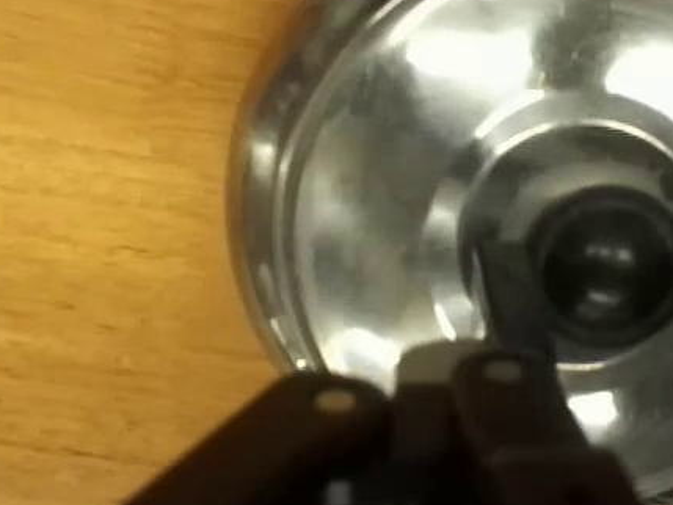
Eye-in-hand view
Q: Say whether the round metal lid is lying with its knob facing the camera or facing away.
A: The lid is lying with its knob facing the camera.
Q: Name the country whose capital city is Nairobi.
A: Nairobi is the capital of Kenya.
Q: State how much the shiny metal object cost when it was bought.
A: I can't tell its price from a photo.
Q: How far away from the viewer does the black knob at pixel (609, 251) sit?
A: 17.0 centimeters
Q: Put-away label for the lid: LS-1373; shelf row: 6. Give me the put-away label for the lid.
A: The put-away label for the lid is LS-1373.
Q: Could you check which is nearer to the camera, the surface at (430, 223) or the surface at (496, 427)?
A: the surface at (496, 427)
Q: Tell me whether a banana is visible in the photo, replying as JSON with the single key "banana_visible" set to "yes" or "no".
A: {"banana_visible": "no"}
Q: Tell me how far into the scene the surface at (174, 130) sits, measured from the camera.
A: 25.2 centimeters
